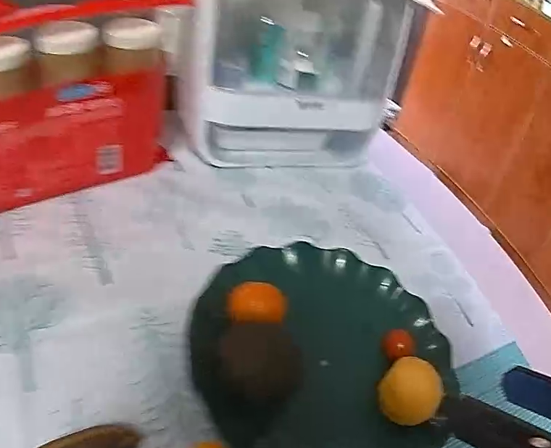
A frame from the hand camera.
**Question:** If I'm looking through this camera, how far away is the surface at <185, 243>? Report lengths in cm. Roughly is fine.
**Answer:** 44 cm from the camera.

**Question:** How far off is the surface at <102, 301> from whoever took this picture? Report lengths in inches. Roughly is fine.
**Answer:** I'd estimate 14 in.

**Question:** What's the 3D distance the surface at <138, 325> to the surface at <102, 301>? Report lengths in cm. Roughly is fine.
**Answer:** About 4 cm.

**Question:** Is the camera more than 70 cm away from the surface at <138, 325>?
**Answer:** nope

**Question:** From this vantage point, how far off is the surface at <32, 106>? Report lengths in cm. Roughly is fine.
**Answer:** I'd estimate 37 cm.

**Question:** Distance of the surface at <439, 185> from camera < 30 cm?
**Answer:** nope

